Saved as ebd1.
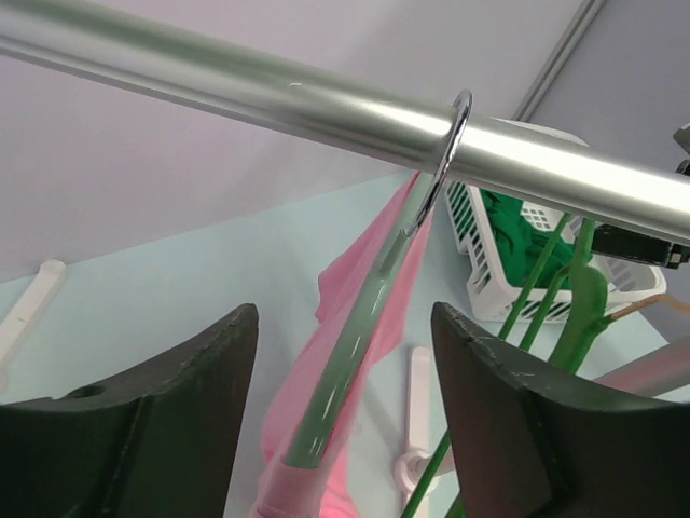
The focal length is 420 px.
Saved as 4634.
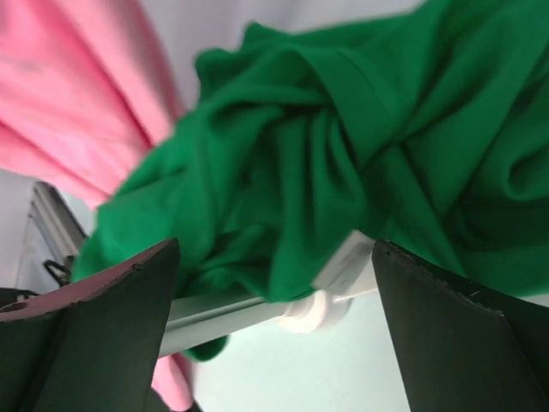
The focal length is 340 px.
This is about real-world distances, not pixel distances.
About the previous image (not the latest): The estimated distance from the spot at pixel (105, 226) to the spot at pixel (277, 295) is 282 mm.
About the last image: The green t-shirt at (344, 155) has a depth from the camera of 149 mm.
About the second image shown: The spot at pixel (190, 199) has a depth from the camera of 173 mm.
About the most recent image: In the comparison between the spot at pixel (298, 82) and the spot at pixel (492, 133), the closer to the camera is the spot at pixel (492, 133).
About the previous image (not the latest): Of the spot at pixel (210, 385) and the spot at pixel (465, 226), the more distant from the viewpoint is the spot at pixel (465, 226).
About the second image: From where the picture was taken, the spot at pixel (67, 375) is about 72 mm away.
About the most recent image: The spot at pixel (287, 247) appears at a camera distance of 142 mm.
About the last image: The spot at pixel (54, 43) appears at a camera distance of 185 mm.
